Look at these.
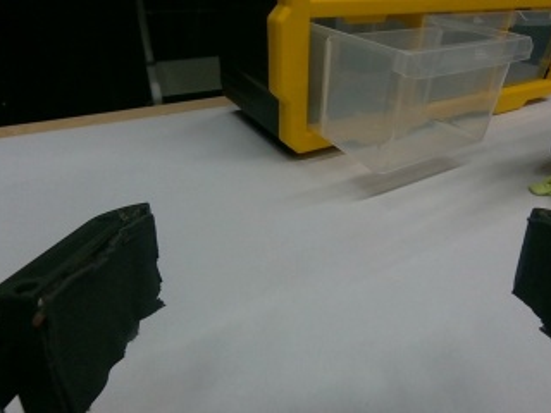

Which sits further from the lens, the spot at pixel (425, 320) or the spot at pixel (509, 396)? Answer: The farther one is the spot at pixel (425, 320).
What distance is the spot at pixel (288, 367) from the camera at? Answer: Estimated at 15.7 centimetres.
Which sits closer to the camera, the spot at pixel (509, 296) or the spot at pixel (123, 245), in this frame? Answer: The spot at pixel (123, 245) is the nearer one.
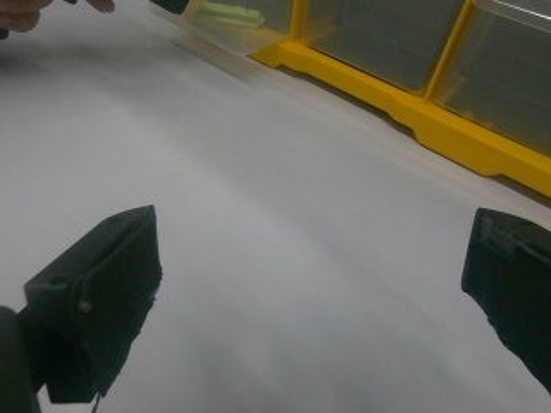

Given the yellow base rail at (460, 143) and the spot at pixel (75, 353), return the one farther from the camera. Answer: The yellow base rail at (460, 143) is farther.
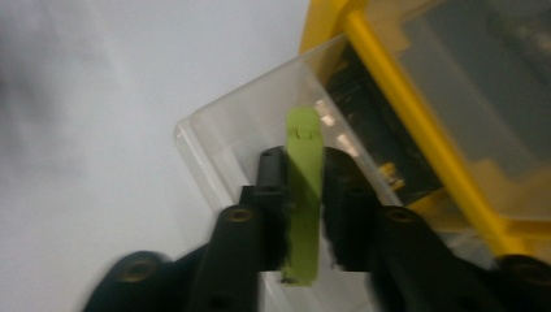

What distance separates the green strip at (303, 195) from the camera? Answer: I'd say 8.6 centimetres.
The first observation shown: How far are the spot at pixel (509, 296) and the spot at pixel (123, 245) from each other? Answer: Looks like 18.8 centimetres.
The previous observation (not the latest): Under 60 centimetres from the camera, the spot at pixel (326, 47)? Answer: Yes
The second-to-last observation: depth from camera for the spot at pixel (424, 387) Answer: The depth is 15.4 centimetres.
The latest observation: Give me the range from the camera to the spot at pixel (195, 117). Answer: Roughly 14.1 centimetres.
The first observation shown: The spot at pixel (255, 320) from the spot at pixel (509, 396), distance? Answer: Looks like 11.0 centimetres.
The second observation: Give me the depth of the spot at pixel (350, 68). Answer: The depth is 28.7 centimetres.
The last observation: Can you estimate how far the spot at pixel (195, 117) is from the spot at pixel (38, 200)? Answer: About 18.1 centimetres apart.
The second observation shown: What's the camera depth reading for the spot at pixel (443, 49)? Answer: 23.7 centimetres.
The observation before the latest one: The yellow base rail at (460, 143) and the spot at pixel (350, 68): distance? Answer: Around 10.0 centimetres.
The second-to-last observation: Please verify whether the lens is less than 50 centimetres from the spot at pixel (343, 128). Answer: Yes
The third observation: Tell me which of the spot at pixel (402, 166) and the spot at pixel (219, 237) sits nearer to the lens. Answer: The spot at pixel (219, 237) is nearer the lens.
